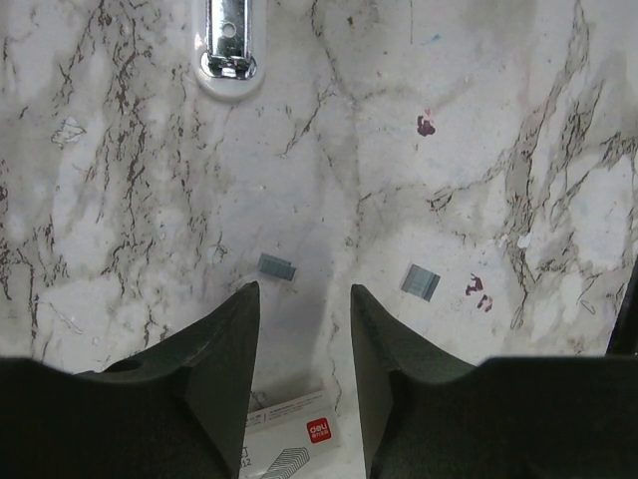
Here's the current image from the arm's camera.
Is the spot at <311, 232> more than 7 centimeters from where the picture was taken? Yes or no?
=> yes
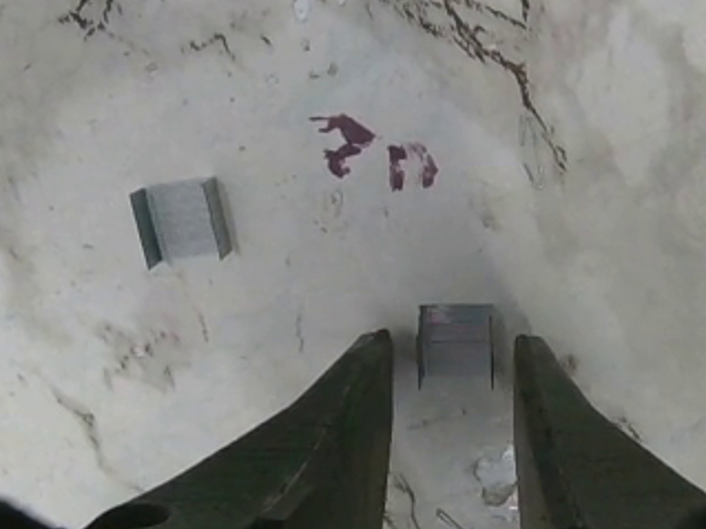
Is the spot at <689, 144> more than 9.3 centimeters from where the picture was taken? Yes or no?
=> yes
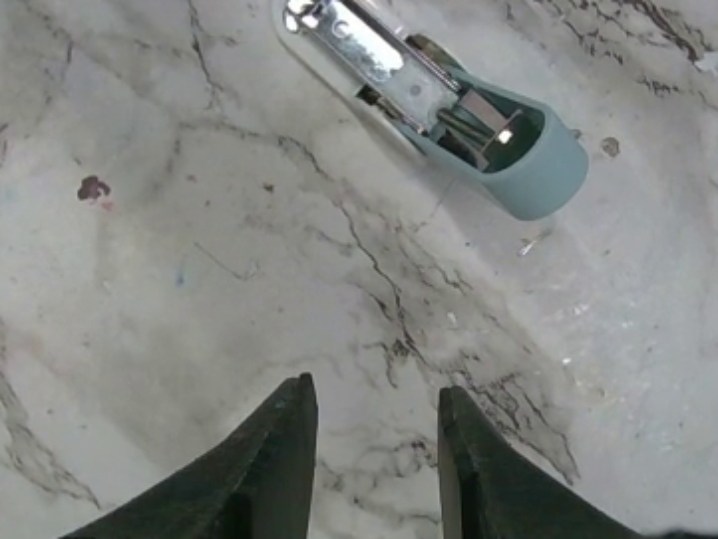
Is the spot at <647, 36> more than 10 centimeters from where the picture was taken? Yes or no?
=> yes
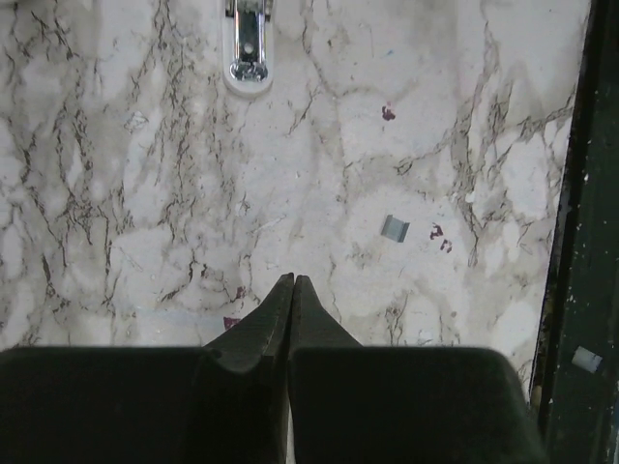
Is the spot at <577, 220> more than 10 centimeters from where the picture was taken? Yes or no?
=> yes
